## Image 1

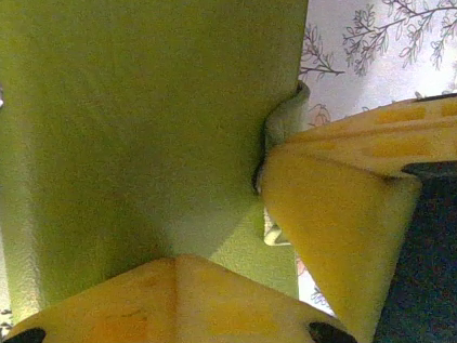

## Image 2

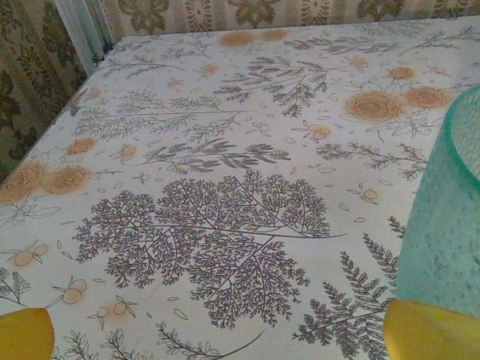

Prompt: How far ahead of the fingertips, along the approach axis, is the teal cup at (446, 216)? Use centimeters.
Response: about 1.1 centimeters

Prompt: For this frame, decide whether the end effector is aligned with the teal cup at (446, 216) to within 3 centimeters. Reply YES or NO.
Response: NO

